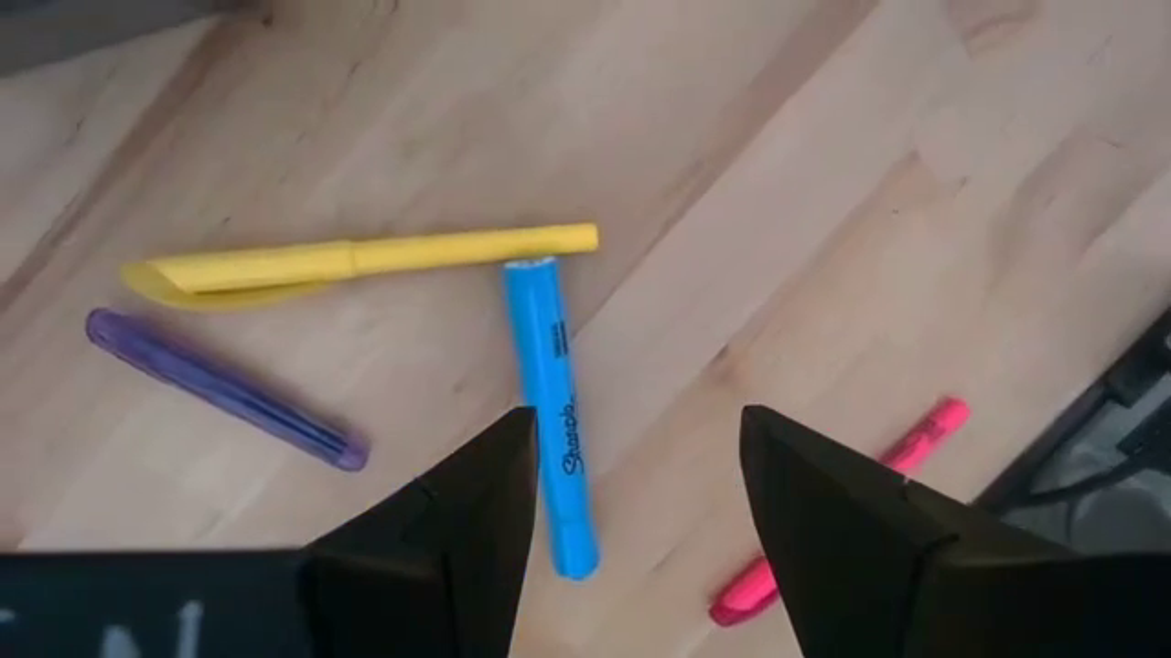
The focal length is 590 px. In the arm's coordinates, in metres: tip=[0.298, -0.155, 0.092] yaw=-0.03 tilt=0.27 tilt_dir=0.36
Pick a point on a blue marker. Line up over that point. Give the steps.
Blue marker: pixel (531, 275)
Going straight down, the gripper lands at: (557, 333)
Error right in the picture ≈ -0.008 m
Error up in the picture ≈ 0.019 m
Picture right, in the arm's axes = (cos(yaw), sin(yaw)) = (cos(-0.03), sin(-0.03)) = (1.000, -0.030)
Picture up, in the arm's axes = (-sin(yaw), cos(yaw)) = (0.030, 1.000)
Move = error right * picture right + error up * picture up = -0.008 * (1.000, -0.030) + 0.019 * (0.030, 1.000) = (-0.007, 0.019) m
New position = tip + move = (0.298, -0.155) + (-0.007, 0.019) = (0.291, -0.136) m
Distance to move = sqrt((-0.007)^2 + 0.019^2) = 0.02025 m
Already lined up (within 0.02 m)? 0.02025 >= 0.02, so no
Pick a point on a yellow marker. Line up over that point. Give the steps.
Yellow marker: pixel (249, 276)
Going straight down, the gripper lands at: (557, 333)
Error right in the picture ≈ -0.090 m
Error up in the picture ≈ 0.020 m
Picture right, in the arm's axes = (cos(yaw), sin(yaw)) = (cos(-0.03), sin(-0.03)) = (1.000, -0.030)
Picture up, in the arm's axes = (-sin(yaw), cos(yaw)) = (0.030, 1.000)
Move = error right * picture right + error up * picture up = -0.090 * (1.000, -0.030) + 0.020 * (0.030, 1.000) = (-0.089, 0.023) m
New position = tip + move = (0.298, -0.155) + (-0.089, 0.023) = (0.209, -0.132) m
Distance to move = sqrt((-0.089)^2 + 0.023^2) = 0.092 m
Already lined up (within 0.02 m)? 0.092 >= 0.02, so no
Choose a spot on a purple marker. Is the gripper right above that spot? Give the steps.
Purple marker: pixel (119, 331)
Going straight down, the gripper lands at: (557, 333)
Error right in the picture ≈ -0.128 m
Error up in the picture ≈ 0.005 m
Picture right, in the arm's axes = (cos(yaw), sin(yaw)) = (cos(-0.03), sin(-0.03)) = (1.000, -0.030)
Picture up, in the arm's axes = (-sin(yaw), cos(yaw)) = (0.030, 1.000)
Move = error right * picture right + error up * picture up = -0.128 * (1.000, -0.030) + 0.005 * (0.030, 1.000) = (-0.128, 0.009) m
New position = tip + move = (0.298, -0.155) + (-0.128, 0.009) = (0.170, -0.146) m
Distance to move = sqrt((-0.128)^2 + 0.009^2) = 0.128 m
Lined up (within 0.02 m)? 0.128 >= 0.02, so no
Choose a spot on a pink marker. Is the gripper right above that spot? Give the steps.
Pink marker: pixel (751, 593)
Going straight down, the gripper lands at: (557, 333)
Error right in the picture ≈ 0.084 m
Error up in the picture ≈ -0.123 m
Picture right, in the arm's axes = (cos(yaw), sin(yaw)) = (cos(-0.03), sin(-0.03)) = (1.000, -0.030)
Picture up, in the arm's axes = (-sin(yaw), cos(yaw)) = (0.030, 1.000)
Move = error right * picture right + error up * picture up = 0.084 * (1.000, -0.030) + (-0.123) * (0.030, 1.000) = (0.080, -0.126) m
New position = tip + move = (0.298, -0.155) + (0.080, -0.126) = (0.378, -0.281) m
Distance to move = sqrt(0.080^2 + (-0.126)^2) = 0.149 m
Lined up (within 0.02 m)? 0.149 >= 0.02, so no
